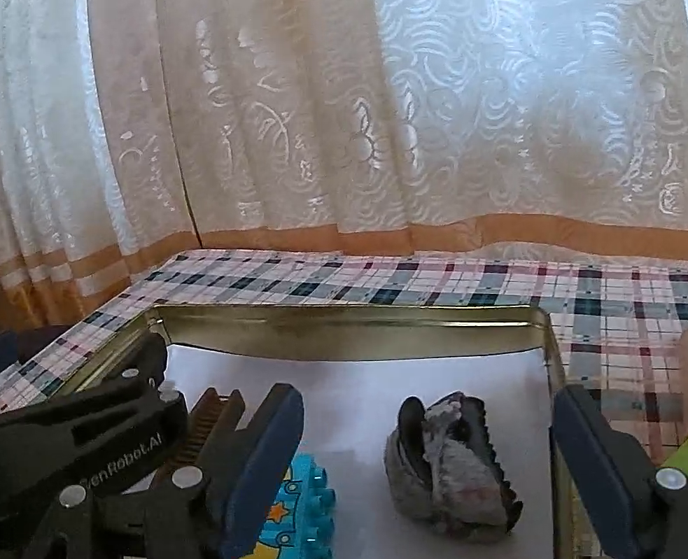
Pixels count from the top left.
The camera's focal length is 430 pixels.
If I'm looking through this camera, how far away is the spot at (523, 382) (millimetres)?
~220 millimetres
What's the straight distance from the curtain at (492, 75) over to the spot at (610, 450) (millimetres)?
~353 millimetres
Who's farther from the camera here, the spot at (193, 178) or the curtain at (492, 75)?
the spot at (193, 178)
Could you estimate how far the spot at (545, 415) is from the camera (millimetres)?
~196 millimetres
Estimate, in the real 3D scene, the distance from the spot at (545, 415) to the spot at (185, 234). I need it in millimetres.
~529 millimetres
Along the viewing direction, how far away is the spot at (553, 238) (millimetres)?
~371 millimetres
